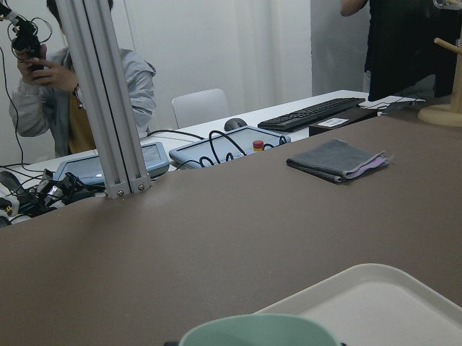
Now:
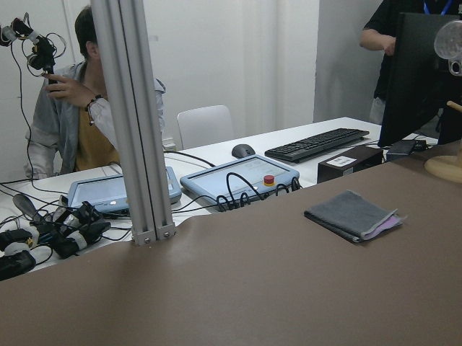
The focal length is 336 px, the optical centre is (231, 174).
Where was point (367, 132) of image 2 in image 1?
[363, 100]
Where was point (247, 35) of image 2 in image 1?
[241, 19]
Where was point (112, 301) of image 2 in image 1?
[78, 246]
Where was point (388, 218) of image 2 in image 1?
[373, 158]
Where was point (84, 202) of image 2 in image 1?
[67, 173]
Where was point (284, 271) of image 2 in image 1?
[260, 210]
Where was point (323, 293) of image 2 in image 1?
[298, 225]
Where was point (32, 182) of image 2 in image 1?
[22, 165]
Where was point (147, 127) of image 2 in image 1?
[109, 70]
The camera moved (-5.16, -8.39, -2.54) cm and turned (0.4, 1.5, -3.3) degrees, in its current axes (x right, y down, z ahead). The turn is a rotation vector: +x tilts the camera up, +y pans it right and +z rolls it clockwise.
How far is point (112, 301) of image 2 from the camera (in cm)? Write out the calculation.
Match in image 1: (78, 246)
Lens distortion: small
Corrected for the turn = (78, 246) rotated by (-0.4, -1.5, 3.3) degrees = (63, 240)
Parallax in y = 240 - 301 = -61 px
Pixels from centre = 240 - 174 = 66 px
Depth = (focal length * move down - pixels from centre * move ahead) / parallax = (336 * (-8.39) - 66 * (-2.54)) / (-61) = (-2819.04 - (-167.64)) / (-61) = -2651.4 / (-61) = 43.5 cm
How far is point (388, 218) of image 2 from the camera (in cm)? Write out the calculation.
Match in image 1: (373, 158)
Lens distortion: small
Corrected for the turn = (373, 158) rotated by (-0.4, -1.5, 3.3) degrees = (363, 168)
Parallax in y = 168 - 218 = -50 px
Pixels from centre = 168 - 174 = -6 px
Depth = (focal length * move down - pixels from centre * move ahead) / parallax = (336 * (-8.39) - (-6) * (-2.54)) / (-50) = (-2819.04 - 15.24) / (-50) = -2834.28 / (-50) = 56.7 cm
